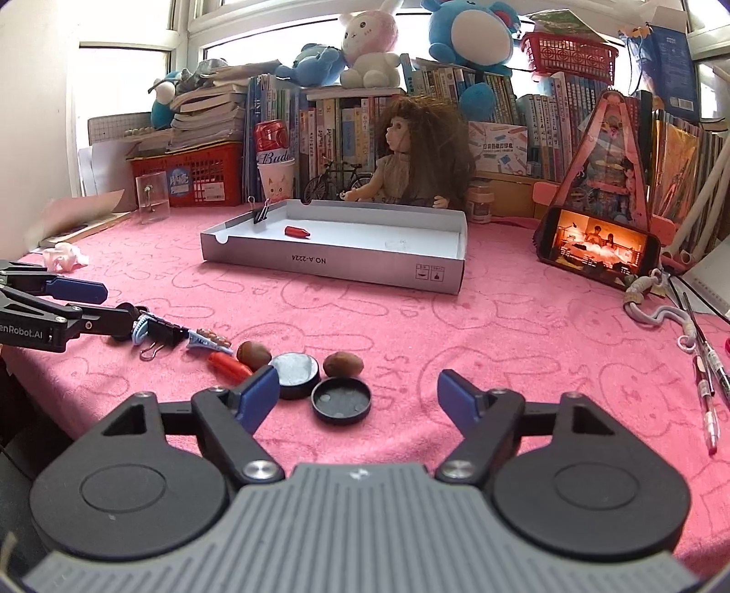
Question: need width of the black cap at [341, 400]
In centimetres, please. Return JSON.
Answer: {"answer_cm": 3.4}

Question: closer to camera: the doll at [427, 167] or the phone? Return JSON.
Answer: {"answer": "phone"}

